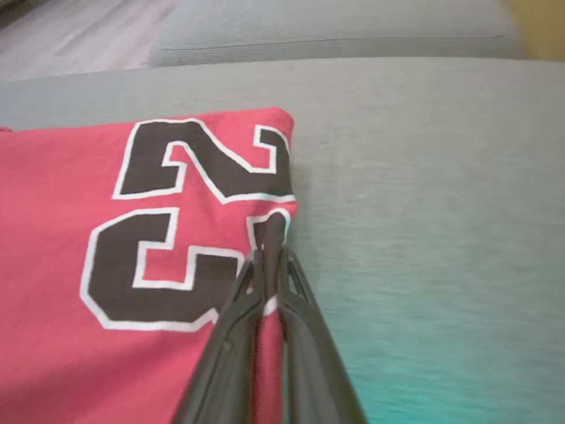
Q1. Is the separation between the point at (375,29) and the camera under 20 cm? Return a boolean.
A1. false

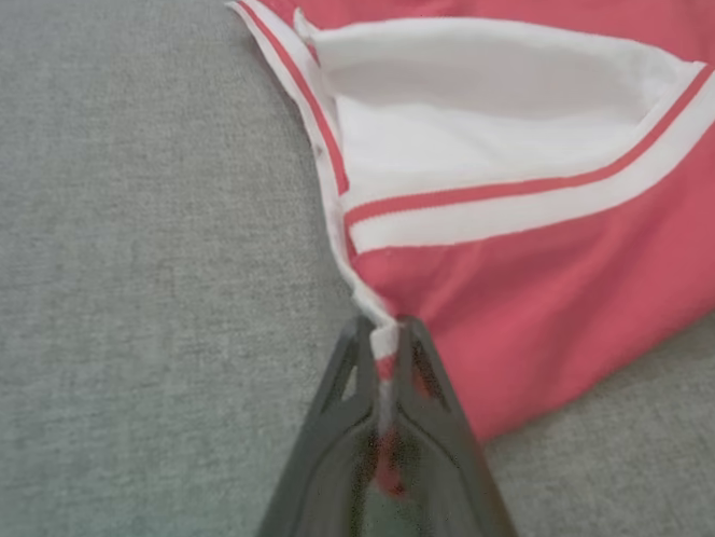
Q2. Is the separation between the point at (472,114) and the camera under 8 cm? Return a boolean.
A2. false

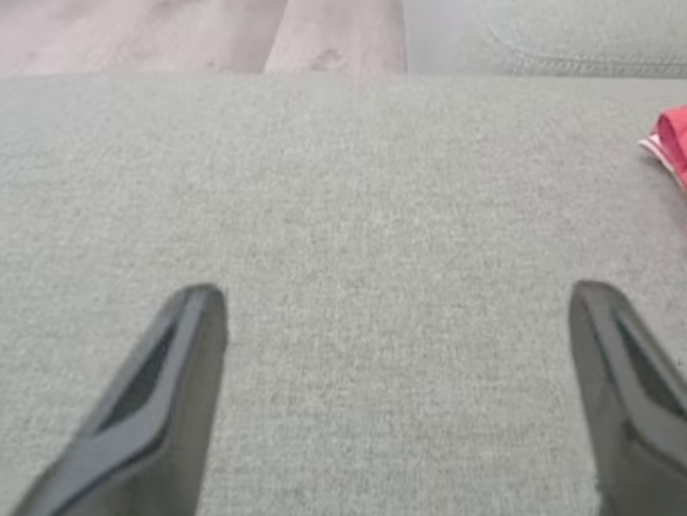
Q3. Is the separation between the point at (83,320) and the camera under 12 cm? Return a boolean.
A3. false

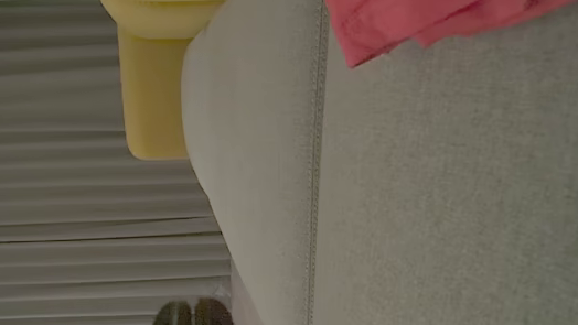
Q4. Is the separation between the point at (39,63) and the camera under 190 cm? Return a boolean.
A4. false

